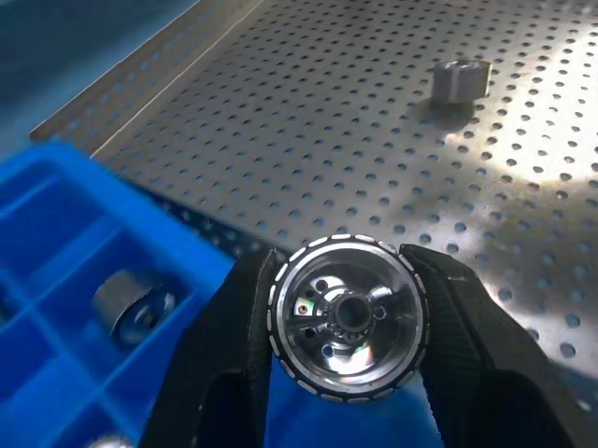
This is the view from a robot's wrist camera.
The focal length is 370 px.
Question: pixel [350, 166] vs the shiny metal roller at [347, 317], which is further away
Use a full sentence.
Answer: Of pixel [350, 166] and the shiny metal roller at [347, 317], the one farther from the camera is pixel [350, 166].

Question: Estimate the camera's range to pixel [250, 27]. Give it in mm. Use a full sentence.
Answer: The depth at pixel [250, 27] is 368 millimetres.

Question: Is it more than 40 millimetres from the camera to pixel [427, 343]?
Answer: Yep.

Question: I want the one farther from the camera, pixel [163, 85] or pixel [576, 192]. Use a full sentence.
Answer: Between pixel [163, 85] and pixel [576, 192], the one lying at greater depth is pixel [163, 85].

